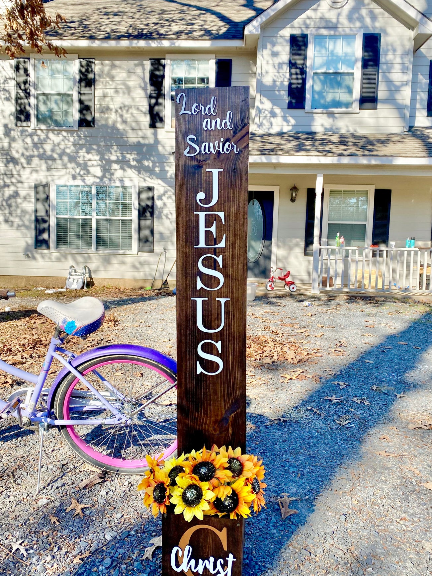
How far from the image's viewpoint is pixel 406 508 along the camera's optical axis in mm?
2391

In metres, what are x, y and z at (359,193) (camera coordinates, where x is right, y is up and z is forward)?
(3.50, 2.31, 10.71)

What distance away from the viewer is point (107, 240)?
35.7 feet

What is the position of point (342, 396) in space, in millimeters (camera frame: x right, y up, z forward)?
(1184, -1021, 4076)

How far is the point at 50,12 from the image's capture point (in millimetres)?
11657

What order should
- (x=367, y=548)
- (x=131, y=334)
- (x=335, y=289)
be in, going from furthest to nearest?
(x=335, y=289) > (x=131, y=334) > (x=367, y=548)

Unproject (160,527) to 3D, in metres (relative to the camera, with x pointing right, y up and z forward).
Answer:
(-0.29, -1.23, 2.20)

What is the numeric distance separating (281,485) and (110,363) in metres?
1.27

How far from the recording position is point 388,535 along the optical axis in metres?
2.17

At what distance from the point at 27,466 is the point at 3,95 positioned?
10942mm

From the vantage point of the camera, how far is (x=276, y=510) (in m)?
2.38

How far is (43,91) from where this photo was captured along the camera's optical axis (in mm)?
10722

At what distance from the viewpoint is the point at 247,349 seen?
5.35m

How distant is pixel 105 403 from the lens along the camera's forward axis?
2.48m

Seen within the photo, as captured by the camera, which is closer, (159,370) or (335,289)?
(159,370)

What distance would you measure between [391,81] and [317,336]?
22.8ft

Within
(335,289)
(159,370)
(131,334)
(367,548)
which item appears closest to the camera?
(367,548)

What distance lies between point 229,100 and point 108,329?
16.5 feet

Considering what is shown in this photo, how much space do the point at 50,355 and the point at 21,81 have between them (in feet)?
34.9

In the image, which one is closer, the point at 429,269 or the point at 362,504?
the point at 362,504

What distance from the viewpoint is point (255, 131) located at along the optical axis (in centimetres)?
1025

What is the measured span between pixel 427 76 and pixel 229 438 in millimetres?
11322

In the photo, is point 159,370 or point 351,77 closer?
point 159,370
